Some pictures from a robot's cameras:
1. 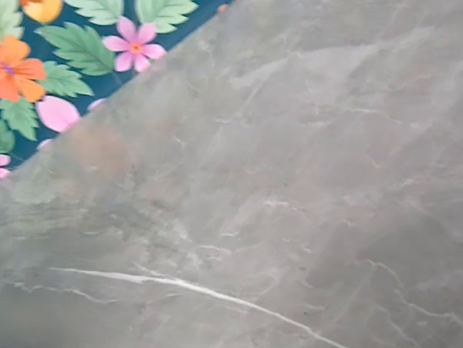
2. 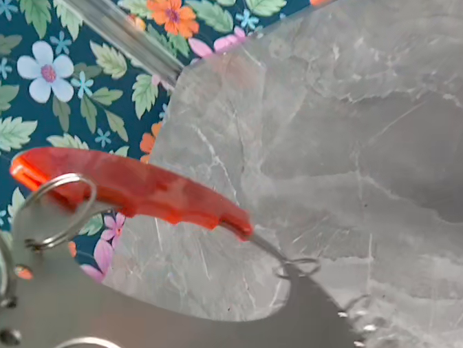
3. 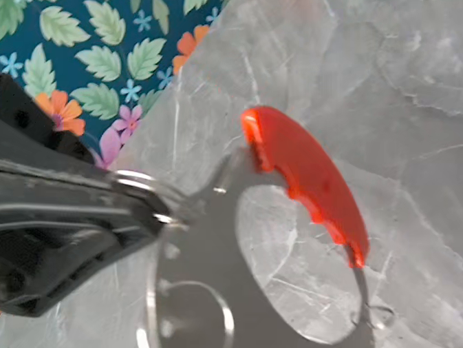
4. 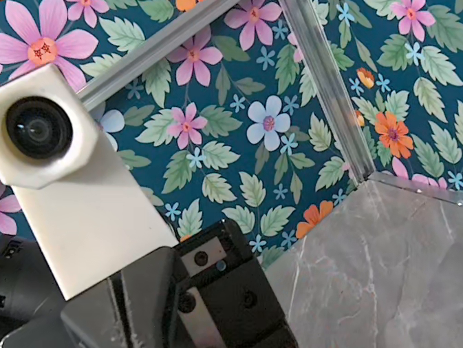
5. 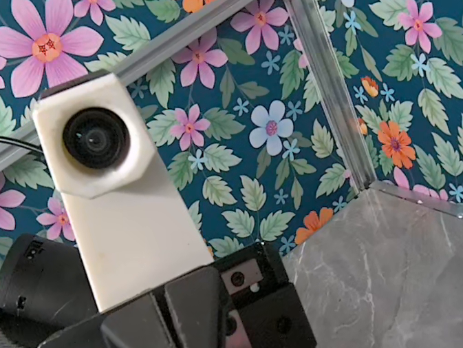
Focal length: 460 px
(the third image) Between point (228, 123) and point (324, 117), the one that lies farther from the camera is point (228, 123).
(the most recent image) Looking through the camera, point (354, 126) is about 0.871 m away.
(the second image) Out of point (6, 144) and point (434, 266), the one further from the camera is point (6, 144).
